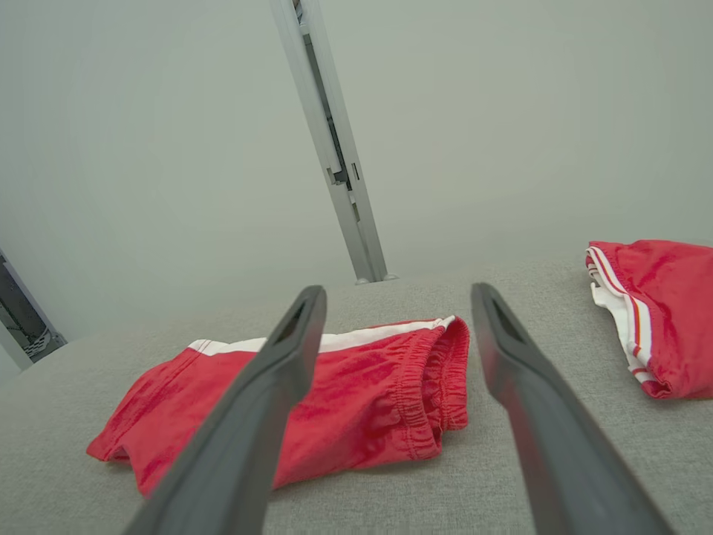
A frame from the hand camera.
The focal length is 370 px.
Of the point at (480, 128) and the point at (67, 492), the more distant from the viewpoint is the point at (480, 128).
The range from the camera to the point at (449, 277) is 48.4 cm.
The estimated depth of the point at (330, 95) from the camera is 70.9 cm.
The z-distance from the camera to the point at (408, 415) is 23.5 cm.
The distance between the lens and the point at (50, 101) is 82.8 cm.
